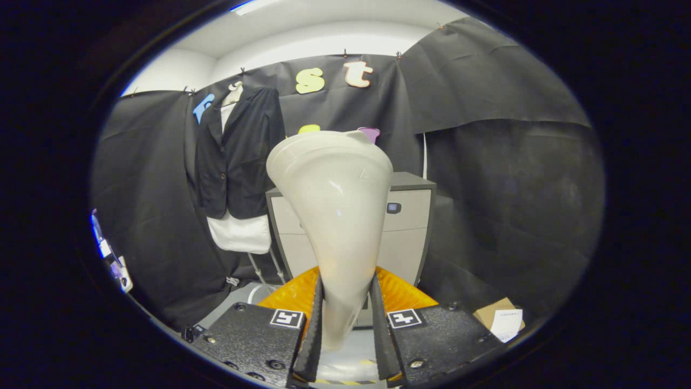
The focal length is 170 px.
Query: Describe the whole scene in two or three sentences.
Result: A gripper is holding a tapered, pitcher-like object in front of a low cabinet with drawers. Dark fabric covers the walls, with a jacket hanging on the left and two large cut-out letters fixed up high. A piece of cardboard and some paper lie on the floor to the right.
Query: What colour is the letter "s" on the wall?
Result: The letter "s" is yellow.
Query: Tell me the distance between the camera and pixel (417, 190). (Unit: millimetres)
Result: 507
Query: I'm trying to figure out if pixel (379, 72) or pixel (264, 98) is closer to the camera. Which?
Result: pixel (264, 98)
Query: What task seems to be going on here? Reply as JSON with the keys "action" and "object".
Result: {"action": "holding or moving", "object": "tapered pitcher-like container"}
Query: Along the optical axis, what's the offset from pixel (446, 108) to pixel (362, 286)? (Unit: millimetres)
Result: -505
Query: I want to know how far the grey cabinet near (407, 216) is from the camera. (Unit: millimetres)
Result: 532
